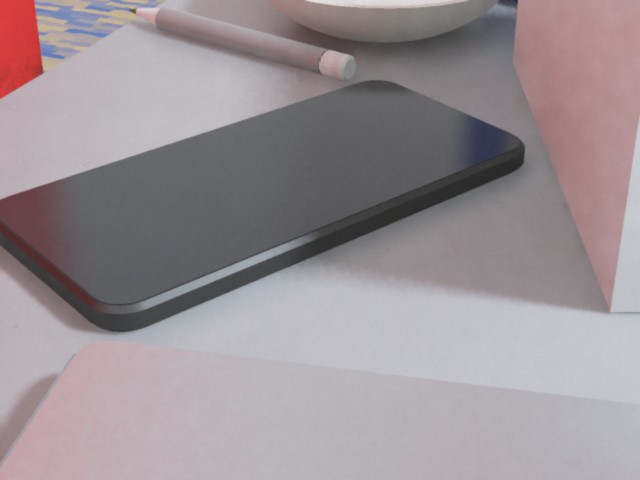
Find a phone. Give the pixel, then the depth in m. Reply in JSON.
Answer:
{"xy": [247, 200], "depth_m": 0.342}

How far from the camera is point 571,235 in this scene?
34.1cm

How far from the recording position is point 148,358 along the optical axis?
0.878 ft

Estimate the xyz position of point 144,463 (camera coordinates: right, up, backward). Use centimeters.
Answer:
(-3.6, -4.5, -23.6)

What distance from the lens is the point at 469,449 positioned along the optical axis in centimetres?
24.0

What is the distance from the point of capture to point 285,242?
1.055 ft

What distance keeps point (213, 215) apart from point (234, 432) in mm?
102

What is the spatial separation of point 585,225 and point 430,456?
0.119 m

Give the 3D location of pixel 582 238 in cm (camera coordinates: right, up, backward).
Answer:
(7.6, 0.0, -33.7)

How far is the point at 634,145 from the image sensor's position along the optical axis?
28.1 centimetres

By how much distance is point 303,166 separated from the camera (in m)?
0.362

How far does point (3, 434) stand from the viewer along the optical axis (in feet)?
0.862

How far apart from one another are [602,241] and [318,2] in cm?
17.8

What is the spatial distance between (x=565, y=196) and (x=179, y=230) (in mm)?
121

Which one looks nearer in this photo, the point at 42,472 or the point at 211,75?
the point at 42,472

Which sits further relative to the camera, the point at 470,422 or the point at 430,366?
the point at 430,366

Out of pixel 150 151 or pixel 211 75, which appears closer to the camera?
pixel 150 151

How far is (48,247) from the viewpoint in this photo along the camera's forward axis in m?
0.319
